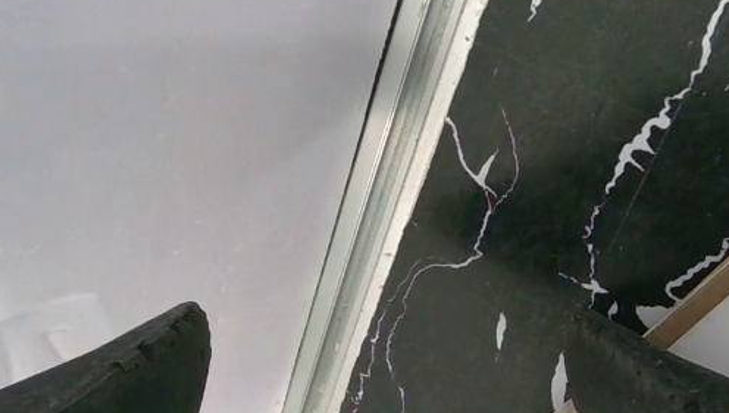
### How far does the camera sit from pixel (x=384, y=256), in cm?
Roughly 18.2 cm.

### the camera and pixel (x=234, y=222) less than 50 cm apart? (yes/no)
yes

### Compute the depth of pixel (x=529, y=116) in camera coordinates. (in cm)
The depth is 14.5 cm.

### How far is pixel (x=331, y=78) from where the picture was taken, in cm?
The depth is 20.8 cm.

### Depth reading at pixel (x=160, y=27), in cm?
Pixel (x=160, y=27) sits about 14.9 cm away.

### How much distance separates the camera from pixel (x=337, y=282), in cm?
26.7 cm or so.

